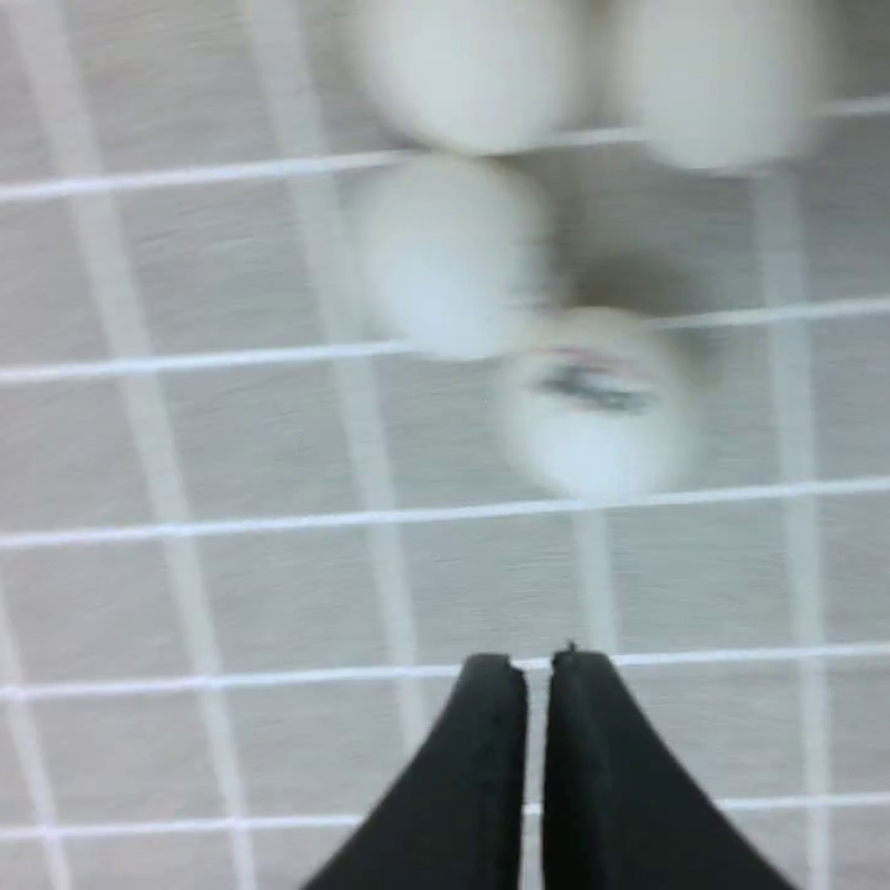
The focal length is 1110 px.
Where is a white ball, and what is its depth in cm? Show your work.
Position in the image: (595, 387)
Opposite edges: (590, 307), (604, 502)
Size in pixels = √((604 − 590)² + (502 − 307)²) = 196 px
Actual size ≈ 3.8 cm
Depth = focal length × actual size ÷ size in pixels = 1110 × 3.8 ÷ 196 = 21.5 cm
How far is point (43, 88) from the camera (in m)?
0.228
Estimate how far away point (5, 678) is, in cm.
26.7
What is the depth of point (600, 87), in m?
0.224
